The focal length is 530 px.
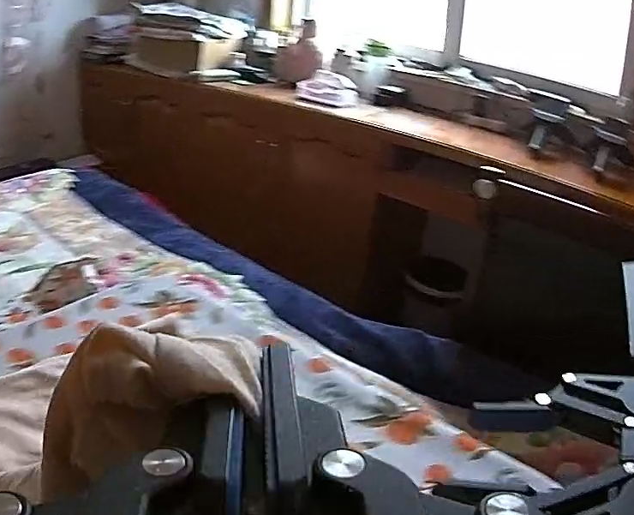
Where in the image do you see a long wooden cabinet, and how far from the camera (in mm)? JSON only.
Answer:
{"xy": [440, 205], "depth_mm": 1282}

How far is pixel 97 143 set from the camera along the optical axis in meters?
1.972

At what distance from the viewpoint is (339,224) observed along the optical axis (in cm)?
145.2

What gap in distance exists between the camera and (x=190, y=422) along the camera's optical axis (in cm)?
9.9

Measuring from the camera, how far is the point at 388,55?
153.6 cm

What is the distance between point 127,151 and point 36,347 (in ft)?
5.347

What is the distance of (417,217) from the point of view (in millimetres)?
1485

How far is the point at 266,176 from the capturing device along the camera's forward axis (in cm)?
154.6

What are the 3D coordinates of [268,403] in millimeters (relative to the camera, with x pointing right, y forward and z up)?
(-9, 105, -30)

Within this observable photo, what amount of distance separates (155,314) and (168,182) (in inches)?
55.73

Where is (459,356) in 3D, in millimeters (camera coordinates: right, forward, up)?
(238, 850, -164)

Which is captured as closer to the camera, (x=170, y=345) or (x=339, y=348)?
(x=170, y=345)

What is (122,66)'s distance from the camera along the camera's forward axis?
1785mm

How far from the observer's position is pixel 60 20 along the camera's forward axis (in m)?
1.741

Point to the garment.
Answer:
(149, 368)

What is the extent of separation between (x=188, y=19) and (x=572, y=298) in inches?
54.98

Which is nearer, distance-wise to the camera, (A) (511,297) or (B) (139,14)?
(A) (511,297)

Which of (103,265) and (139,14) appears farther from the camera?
(139,14)

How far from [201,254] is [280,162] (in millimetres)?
504
